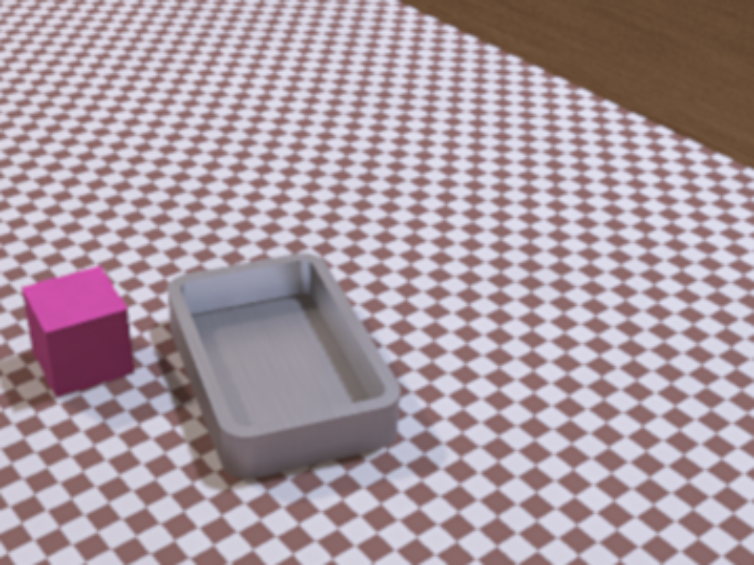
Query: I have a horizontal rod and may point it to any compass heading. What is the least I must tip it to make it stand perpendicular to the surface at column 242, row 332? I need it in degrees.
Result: 90°
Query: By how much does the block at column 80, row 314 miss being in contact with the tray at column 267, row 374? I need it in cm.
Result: 2.0 cm
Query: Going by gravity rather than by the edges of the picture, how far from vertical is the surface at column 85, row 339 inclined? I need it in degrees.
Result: 0°
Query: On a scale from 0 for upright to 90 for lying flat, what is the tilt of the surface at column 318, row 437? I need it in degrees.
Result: 0°
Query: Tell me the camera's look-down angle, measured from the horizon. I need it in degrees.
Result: 36°
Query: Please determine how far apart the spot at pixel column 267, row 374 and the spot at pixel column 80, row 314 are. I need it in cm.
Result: 7.9 cm
